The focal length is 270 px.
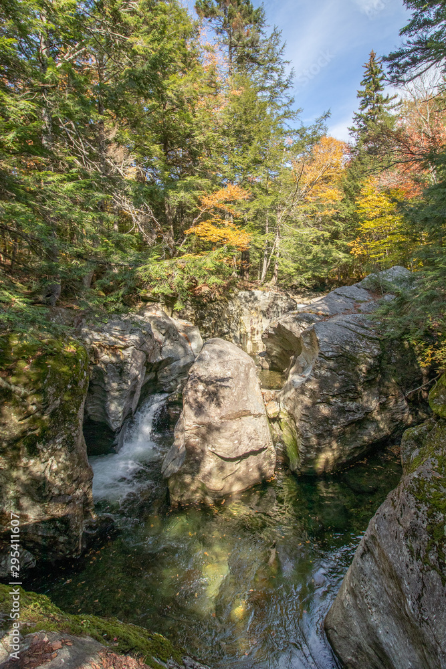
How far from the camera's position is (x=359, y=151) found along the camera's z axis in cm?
1858

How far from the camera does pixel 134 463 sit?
25.7 ft

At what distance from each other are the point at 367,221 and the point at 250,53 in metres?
13.1

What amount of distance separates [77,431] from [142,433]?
408cm

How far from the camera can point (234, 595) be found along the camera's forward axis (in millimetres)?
4480

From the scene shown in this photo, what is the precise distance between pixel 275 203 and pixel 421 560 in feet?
53.4

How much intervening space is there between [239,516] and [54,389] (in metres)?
4.80

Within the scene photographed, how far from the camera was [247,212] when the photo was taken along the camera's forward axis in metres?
14.8

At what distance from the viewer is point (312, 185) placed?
593 inches

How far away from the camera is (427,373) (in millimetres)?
7863

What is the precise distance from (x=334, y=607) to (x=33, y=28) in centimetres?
1261

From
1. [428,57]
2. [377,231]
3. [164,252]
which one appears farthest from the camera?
[377,231]

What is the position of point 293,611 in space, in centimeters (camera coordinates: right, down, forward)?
(113, 440, 427)

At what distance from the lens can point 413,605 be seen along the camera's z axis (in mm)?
2551

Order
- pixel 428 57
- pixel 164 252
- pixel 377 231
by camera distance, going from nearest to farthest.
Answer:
pixel 428 57
pixel 164 252
pixel 377 231

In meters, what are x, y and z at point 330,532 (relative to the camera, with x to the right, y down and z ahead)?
(2.27, 4.17, 5.66)

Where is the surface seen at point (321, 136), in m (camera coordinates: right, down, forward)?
(5.02, -10.12, 13.71)

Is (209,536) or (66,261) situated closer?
(209,536)

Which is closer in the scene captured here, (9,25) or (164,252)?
(9,25)

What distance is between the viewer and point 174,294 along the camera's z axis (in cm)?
1320

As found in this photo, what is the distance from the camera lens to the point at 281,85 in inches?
591

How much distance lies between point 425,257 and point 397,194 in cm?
747

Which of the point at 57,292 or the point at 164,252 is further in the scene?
the point at 164,252
